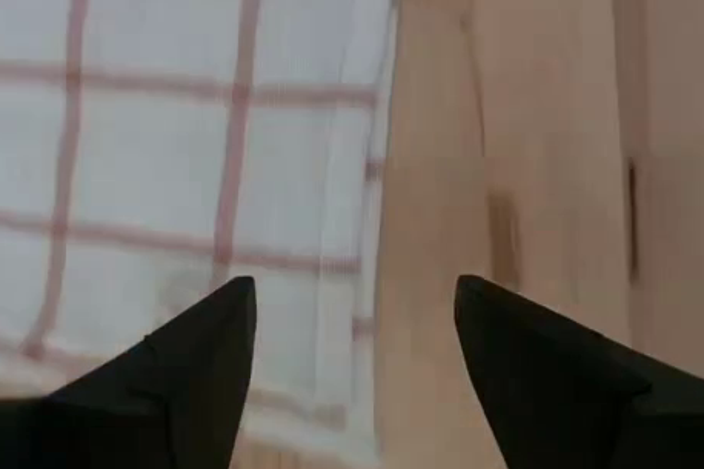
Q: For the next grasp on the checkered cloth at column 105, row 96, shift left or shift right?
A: Pretty sure it's left.
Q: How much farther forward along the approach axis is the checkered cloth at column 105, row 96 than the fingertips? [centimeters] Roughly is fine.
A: 10 cm ahead.
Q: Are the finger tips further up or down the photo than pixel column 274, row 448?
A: The finger tips are further up in the photo.
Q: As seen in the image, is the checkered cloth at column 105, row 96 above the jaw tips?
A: Yes.
